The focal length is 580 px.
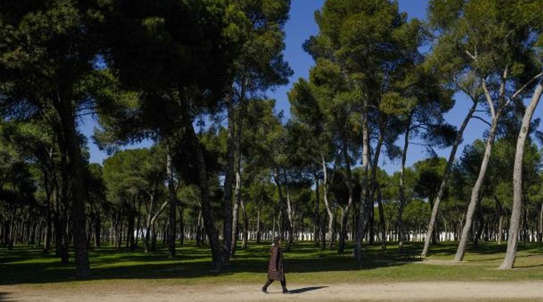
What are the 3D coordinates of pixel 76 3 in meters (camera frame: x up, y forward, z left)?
(4.73, 18.35, 6.23)

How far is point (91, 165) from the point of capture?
65169mm

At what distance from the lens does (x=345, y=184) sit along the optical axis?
183 feet

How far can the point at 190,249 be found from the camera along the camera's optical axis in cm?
5432

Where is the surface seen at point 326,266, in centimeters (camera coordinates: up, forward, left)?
(-550, 2757, -260)

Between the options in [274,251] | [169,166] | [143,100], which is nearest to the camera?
[274,251]

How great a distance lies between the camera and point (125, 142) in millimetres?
31404

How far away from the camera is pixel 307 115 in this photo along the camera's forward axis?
4193 cm

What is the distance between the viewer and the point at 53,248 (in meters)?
61.9

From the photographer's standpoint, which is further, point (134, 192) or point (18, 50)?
point (134, 192)

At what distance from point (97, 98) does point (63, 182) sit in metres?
5.15

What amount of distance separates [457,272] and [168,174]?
1962 centimetres

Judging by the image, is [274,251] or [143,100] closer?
[274,251]

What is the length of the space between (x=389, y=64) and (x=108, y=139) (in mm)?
19562

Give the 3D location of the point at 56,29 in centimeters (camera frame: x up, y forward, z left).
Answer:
(375, 1760, 661)

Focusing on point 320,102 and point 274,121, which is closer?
point 320,102

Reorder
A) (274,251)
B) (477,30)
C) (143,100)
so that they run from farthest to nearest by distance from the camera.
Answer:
(477,30) → (143,100) → (274,251)

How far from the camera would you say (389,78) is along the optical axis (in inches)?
1369

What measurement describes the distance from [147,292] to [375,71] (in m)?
21.3

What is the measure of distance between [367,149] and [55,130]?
54.6 ft

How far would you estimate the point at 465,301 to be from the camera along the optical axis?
14.0 m

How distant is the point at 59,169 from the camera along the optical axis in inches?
1825

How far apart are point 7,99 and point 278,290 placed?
1424 centimetres
